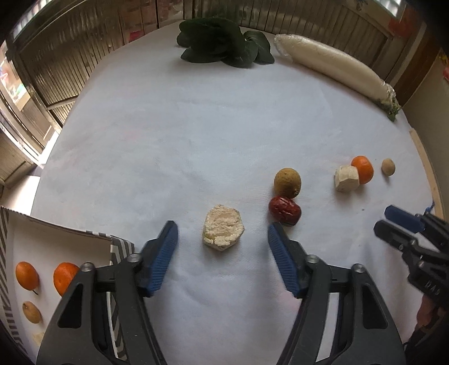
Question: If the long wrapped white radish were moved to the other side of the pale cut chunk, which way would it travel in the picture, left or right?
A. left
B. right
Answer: A

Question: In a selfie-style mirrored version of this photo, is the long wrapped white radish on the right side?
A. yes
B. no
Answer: B

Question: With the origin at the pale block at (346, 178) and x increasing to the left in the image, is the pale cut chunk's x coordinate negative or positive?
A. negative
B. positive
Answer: B

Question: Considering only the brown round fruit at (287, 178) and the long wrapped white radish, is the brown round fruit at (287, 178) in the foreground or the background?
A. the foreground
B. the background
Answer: A

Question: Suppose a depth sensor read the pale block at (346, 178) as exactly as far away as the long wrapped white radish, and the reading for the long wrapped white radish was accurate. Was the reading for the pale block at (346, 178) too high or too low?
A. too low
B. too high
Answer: B

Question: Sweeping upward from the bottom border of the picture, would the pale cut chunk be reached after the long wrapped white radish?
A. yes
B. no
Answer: B

